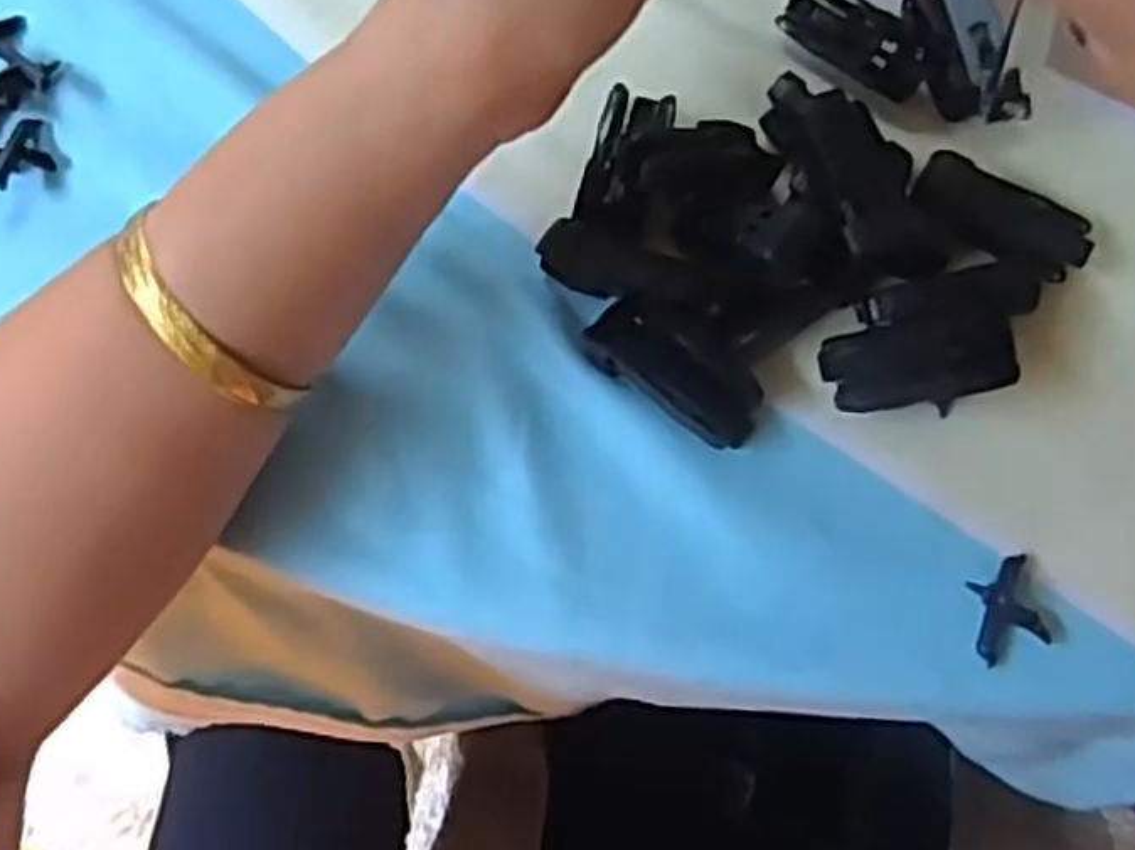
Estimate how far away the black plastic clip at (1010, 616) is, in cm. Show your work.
Edges: (1016, 554), (1046, 644)
Actual size ≈ 2.3 cm
Size in pixels = √((1046 - 1016)² + (644 - 554)²) = 95 px
Focal length ≈ 1190 px
Depth = focal length · actual size / size in pixels = 1190 · 2.3 / 95 = 28.8 cm
